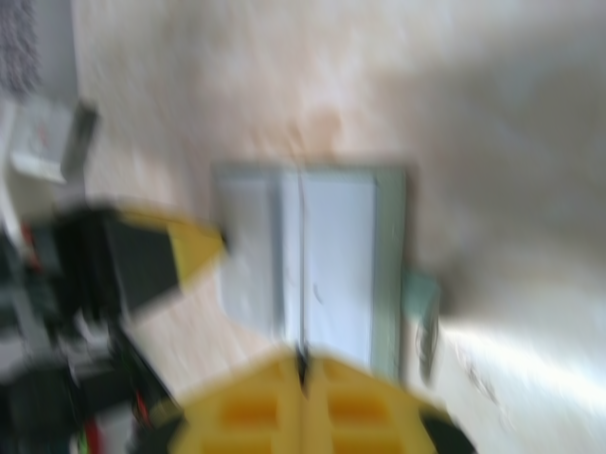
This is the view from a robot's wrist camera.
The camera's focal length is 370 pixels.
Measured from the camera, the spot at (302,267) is 19.7 cm away.
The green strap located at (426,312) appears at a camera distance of 15.1 cm.
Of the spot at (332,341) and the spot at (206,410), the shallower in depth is the spot at (206,410).
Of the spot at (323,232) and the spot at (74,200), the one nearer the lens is the spot at (323,232).
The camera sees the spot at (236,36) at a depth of 22.8 cm.
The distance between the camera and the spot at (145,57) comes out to 33.9 cm.
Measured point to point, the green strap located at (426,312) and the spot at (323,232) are 6.1 cm apart.
